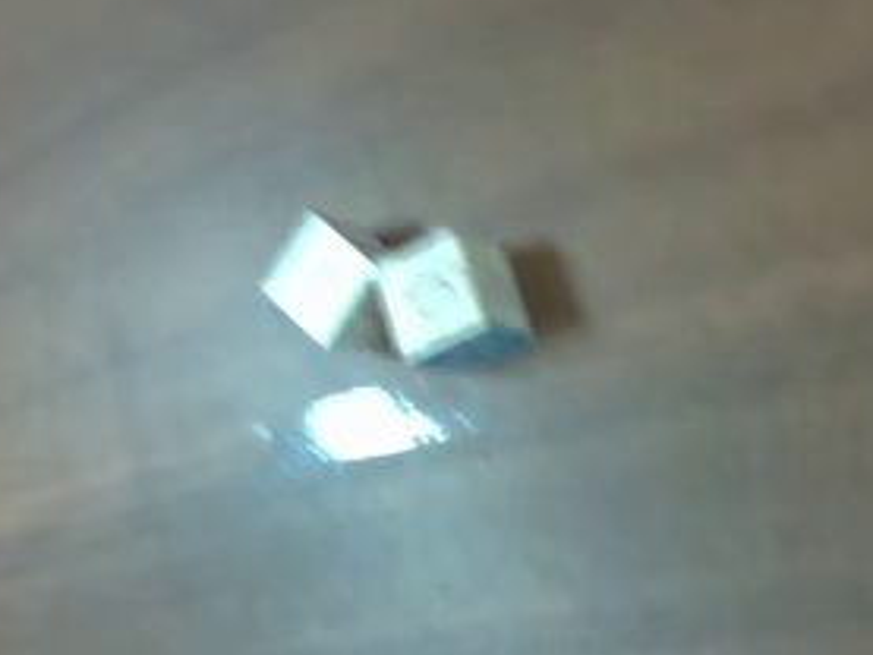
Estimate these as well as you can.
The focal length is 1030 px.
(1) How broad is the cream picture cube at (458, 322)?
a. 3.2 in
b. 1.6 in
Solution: b.
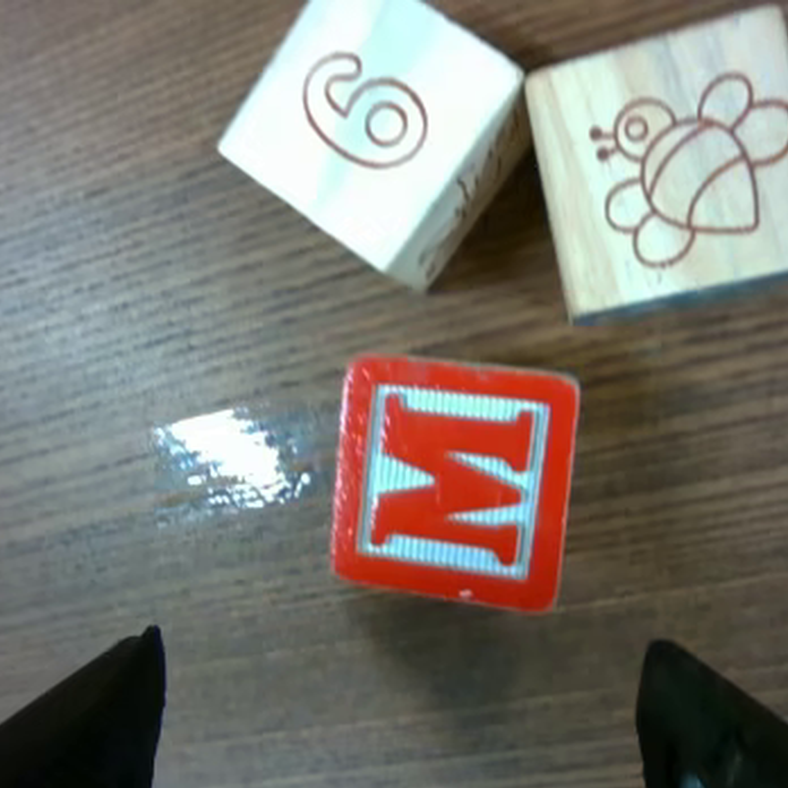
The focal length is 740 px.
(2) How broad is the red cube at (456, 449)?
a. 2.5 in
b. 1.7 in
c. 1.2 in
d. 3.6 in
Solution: c.
